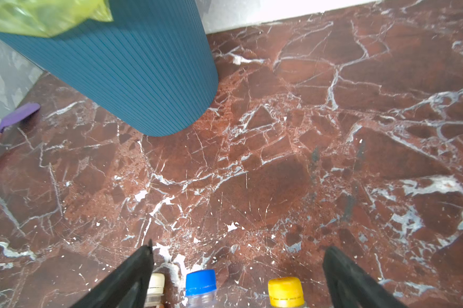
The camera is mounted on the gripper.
Query: Suppose the yellow cap near (285, 289) is dragged straight away from the shorter bottle near (200, 280). Which way does it move in the camera's view, right or left?
A: left
B: right
Result: B
Query: For a viewer looking at a mirror reflection of this photo, which item sits on the left-hand side, the yellow cap near (285, 289) or the shorter bottle near (200, 280)?
A: the yellow cap
B: the shorter bottle
Result: A
